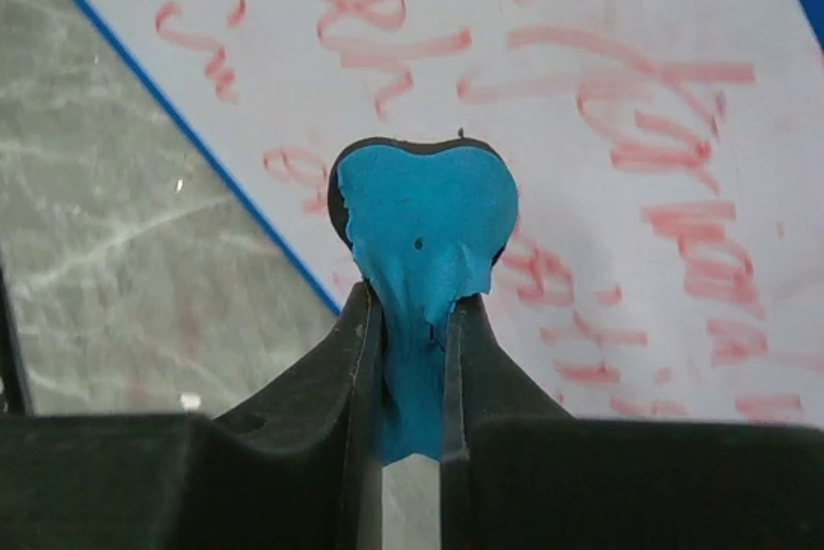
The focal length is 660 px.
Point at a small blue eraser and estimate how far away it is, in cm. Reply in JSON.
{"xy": [424, 215], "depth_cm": 12.6}
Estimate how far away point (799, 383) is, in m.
0.205
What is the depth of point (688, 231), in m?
0.191
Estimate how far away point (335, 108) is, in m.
0.218
